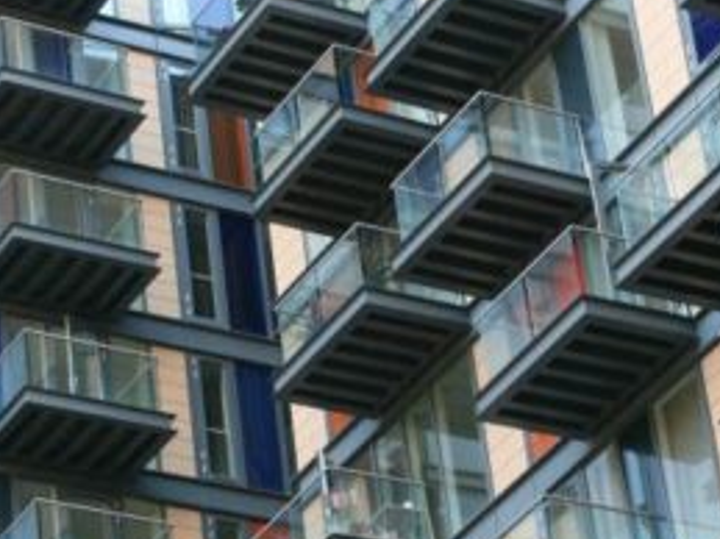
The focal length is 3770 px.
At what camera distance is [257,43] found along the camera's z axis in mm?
48786

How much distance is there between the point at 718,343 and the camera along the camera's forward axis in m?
38.9

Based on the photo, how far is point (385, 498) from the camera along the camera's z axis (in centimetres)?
4386

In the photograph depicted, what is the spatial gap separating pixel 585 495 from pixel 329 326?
522 centimetres

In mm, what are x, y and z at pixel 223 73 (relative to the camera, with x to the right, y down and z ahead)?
(-1781, -2565, 49429)

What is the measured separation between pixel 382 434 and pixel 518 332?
5.05m

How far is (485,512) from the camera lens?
140 feet

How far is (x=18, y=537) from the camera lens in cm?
5012

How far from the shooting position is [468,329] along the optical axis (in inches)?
1734

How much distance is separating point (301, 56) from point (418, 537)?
8234 mm

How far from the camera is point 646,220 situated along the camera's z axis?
38851 mm

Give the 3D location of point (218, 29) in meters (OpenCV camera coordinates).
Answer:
(-2.02, -3.44, 54.01)

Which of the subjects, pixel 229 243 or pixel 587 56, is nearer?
pixel 587 56

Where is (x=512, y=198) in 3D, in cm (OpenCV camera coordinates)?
(171, -79, 4203)

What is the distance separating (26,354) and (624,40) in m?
12.6

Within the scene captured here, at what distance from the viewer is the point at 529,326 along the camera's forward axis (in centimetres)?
4055

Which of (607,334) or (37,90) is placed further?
(37,90)

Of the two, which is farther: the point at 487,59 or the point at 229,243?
the point at 229,243

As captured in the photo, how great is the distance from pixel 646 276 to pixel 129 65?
65.9 ft

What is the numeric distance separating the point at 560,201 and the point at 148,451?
39.1 feet

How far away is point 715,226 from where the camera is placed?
124 feet
